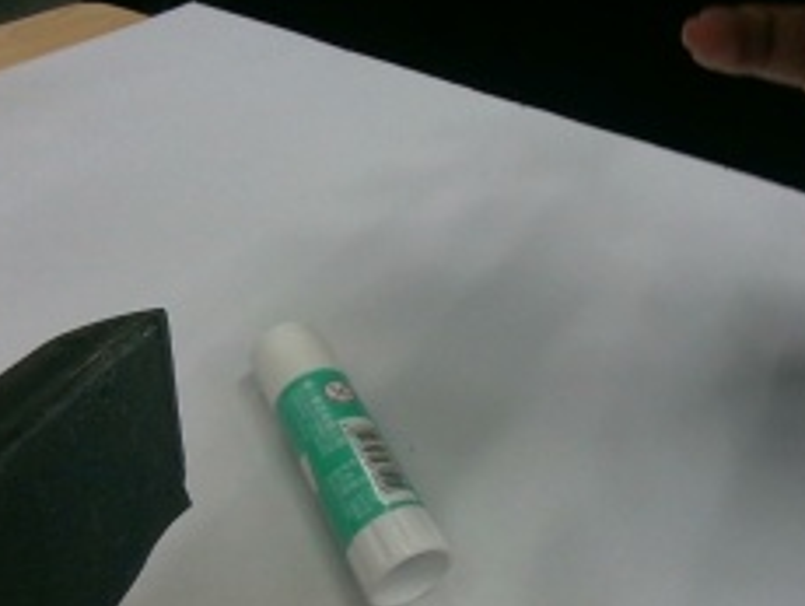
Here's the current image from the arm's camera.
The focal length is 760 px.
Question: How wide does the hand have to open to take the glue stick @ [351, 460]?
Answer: About 2.4 centimeters.

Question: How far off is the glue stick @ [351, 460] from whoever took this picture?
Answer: About 21.2 centimeters.

